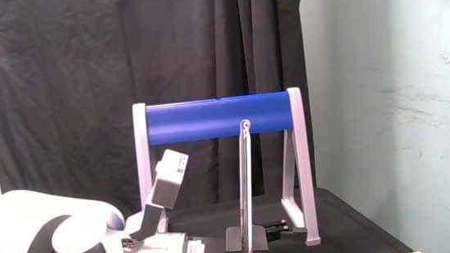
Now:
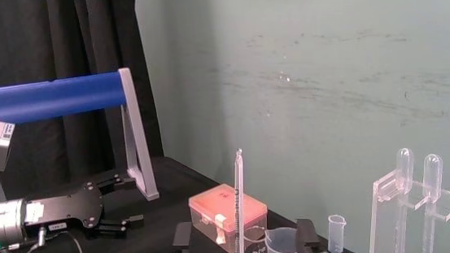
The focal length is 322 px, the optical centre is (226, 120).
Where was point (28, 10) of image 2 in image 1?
[197, 27]
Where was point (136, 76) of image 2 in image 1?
hidden
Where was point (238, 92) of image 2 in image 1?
[421, 120]
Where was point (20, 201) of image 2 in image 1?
[183, 236]
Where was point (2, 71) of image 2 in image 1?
[171, 83]
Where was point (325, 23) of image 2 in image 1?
out of view
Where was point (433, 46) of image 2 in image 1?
out of view
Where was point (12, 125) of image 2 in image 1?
[185, 156]
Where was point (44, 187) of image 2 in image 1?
[194, 195]
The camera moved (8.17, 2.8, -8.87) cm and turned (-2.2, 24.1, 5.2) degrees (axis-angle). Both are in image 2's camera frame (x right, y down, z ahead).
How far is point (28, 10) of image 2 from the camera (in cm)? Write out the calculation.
Match in image 1: (197, 27)
Lens distortion: small
Without the rotation = (197, 27) rotated by (2.2, -24.1, -5.2) degrees = (33, 9)
Shift in x = 33 − 28 = 5 px, too small to triangulate
Estimated depth ≈ 107.3 cm
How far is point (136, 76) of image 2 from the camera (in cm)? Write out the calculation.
Match in image 1: hidden, so can't triangulate
Estimated depth ≈ 101.4 cm
